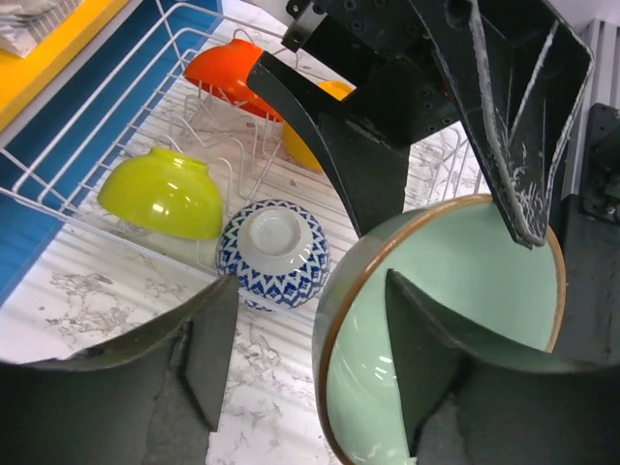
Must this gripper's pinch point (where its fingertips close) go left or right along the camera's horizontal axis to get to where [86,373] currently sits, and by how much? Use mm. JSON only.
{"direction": "left", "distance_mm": 31}

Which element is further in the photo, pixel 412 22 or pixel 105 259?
pixel 105 259

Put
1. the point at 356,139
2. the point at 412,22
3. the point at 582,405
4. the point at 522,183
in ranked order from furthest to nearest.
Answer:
1. the point at 356,139
2. the point at 412,22
3. the point at 522,183
4. the point at 582,405

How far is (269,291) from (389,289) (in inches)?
8.31

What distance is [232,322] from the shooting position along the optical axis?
0.145 m

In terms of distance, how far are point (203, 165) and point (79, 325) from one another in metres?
0.204

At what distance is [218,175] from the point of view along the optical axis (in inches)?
17.85

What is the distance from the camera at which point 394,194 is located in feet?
0.681

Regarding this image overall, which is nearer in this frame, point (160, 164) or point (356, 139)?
point (356, 139)

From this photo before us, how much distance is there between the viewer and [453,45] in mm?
125

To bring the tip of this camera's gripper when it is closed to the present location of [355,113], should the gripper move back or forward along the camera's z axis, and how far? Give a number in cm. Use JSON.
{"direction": "forward", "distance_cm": 5.8}

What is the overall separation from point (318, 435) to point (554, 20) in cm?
35.5

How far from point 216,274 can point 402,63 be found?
29.9 cm

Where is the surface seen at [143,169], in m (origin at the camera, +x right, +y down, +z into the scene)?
(-0.144, -0.054, 0.317)

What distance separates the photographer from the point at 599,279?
448 millimetres

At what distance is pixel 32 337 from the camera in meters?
0.363

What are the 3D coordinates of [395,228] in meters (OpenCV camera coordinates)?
(0.027, -0.002, 0.127)

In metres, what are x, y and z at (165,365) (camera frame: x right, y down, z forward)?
(-0.033, 0.029, 0.082)

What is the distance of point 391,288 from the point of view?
0.143m

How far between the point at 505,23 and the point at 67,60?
0.358 metres

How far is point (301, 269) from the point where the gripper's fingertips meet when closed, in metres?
0.196

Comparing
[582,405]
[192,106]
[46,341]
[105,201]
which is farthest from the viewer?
[192,106]

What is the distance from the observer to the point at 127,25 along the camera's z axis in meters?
0.519

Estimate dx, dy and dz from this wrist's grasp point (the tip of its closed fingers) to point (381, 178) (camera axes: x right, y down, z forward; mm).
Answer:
(37, -48, 56)

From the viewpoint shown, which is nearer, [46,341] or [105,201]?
[105,201]

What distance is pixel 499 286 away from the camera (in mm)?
165

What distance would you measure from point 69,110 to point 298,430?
449mm
